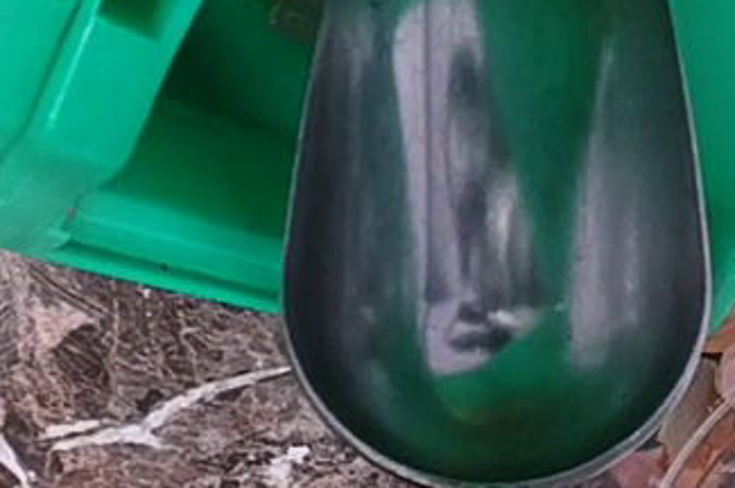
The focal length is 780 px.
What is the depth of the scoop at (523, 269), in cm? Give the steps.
Actual span: about 5.5 cm
Edges: (286, 269), (708, 269)
Span in the image = 708 - 286 = 422 px
Depth = focal length * actual span / span in the image = 780 * 5.5 / 422 = 10.2 cm
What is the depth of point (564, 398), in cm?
9.1
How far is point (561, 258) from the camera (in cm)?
9.6
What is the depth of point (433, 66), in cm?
10.3
